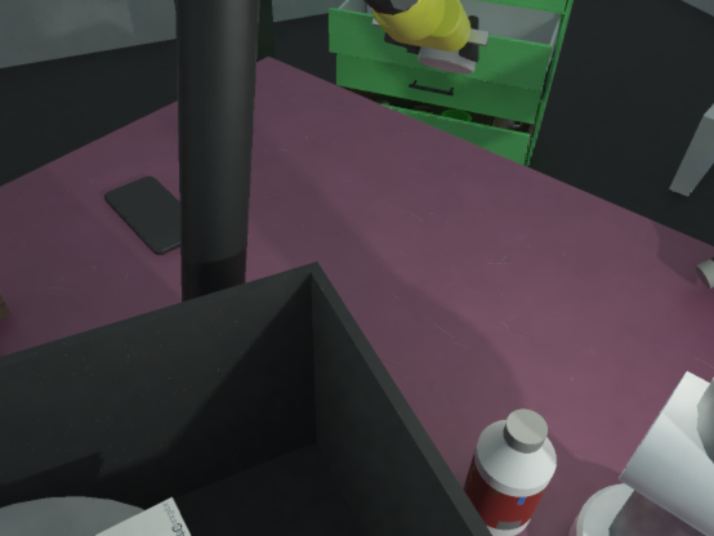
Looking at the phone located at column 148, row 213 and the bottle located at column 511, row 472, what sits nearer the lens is the bottle.
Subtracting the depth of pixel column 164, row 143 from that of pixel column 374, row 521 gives -0.471 m.
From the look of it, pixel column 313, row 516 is 0.532 m from the camera.
